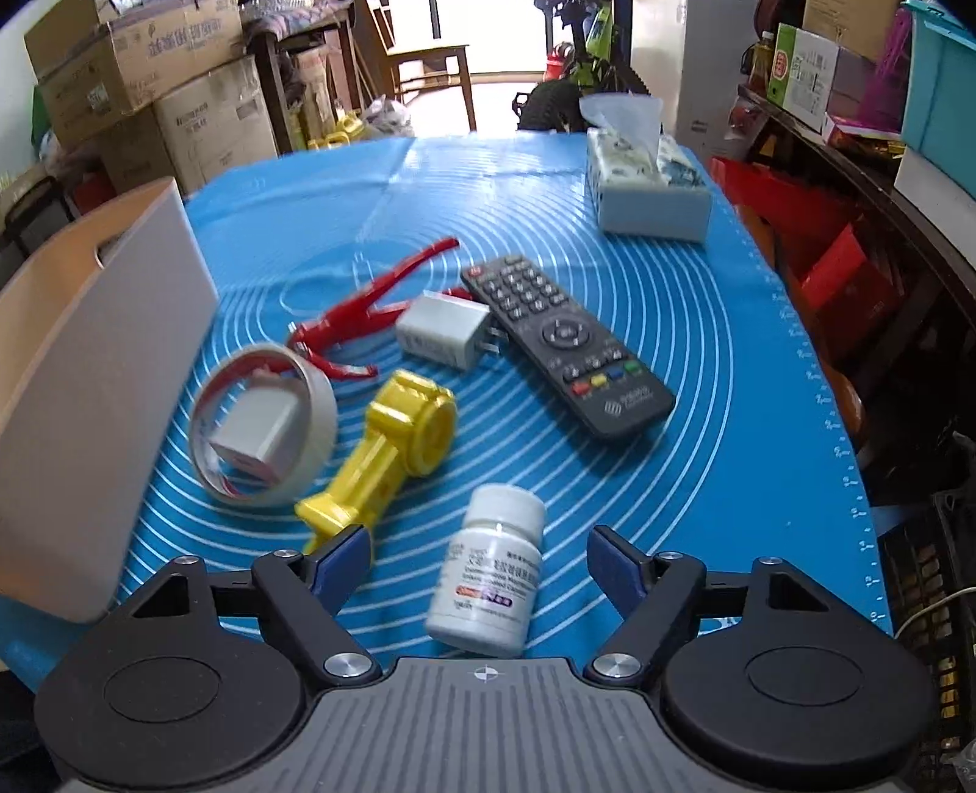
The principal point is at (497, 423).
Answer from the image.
Using a camera-centered coordinate system with x right, y down, z forward, where is the yellow clamp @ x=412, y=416, in inches? -> (-1.3, -0.2, 7.4)
What are the coordinates, in inches, of the black remote in a camera-centered frame with axes x right, y down, z forward? -> (2.3, -0.6, 8.3)
How many inches is the white charger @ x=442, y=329 from the camera along each axis? The axes are x right, y down, z forward; give signed x, y, z. -> (-1.0, -2.2, 9.6)
Identify the bicycle and give its position relative to the camera as x, y, z in inches, using the axes x right, y down, z forward. -> (9.2, -30.4, 28.5)
